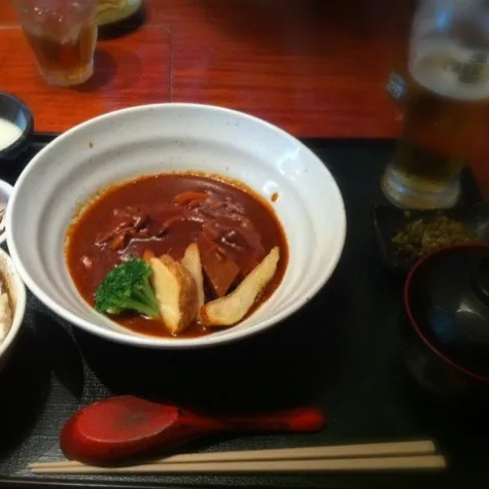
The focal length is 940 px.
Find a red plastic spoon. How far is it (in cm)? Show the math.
Location: (160, 427)
Edges: (61, 435), (322, 417)
Apparent size = √((322 - 61)² + (435 - 417)²) = 262 px
Actual size ≈ 14.6 cm
Distance from the camera = focal length × actual size / apparent size = 940 × 14.6 / 262 = 52.4 cm
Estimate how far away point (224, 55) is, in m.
0.850
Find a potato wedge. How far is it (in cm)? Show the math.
Location: (174, 292)
Edges: (164, 254), (184, 328)
Apparent size = √((184 - 164)² + (328 - 254)²) = 77 px
Actual size ≈ 4.7 cm
Distance from the camera = focal length × actual size / apparent size = 940 × 4.7 / 77 = 57.4 cm
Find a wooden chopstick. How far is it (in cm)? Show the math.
Location: (276, 464)
Edges: (32, 470), (446, 464)
Apparent size = √((446 - 32)² + (470 - 464)²) = 414 px
Actual size ≈ 22.9 cm
Distance from the camera = focal length × actual size / apparent size = 940 × 22.9 / 414 = 52.0 cm
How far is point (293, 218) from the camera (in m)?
0.621
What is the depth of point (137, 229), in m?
0.626
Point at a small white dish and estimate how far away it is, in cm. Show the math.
Location: (175, 152)
Edges: (8, 205), (342, 202)
Apparent size = √((342 - 8)² + (205 - 202)²) = 334 px
Actual size ≈ 22.3 cm
Distance from the camera = focal length × actual size / apparent size = 940 × 22.3 / 334 = 62.8 cm
